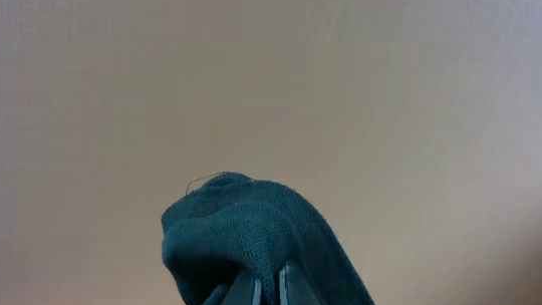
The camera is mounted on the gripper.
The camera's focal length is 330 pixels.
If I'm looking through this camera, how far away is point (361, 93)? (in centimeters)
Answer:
I'd say 44.4 cm.
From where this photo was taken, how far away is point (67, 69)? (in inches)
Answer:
Its depth is about 15.2 in.
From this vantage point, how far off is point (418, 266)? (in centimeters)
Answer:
The camera is 59.5 cm from point (418, 266).
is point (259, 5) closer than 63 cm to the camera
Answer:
Yes
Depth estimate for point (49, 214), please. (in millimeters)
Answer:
459 mm, roughly.
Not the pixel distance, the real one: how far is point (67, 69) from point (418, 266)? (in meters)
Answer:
Just about 0.635 m.
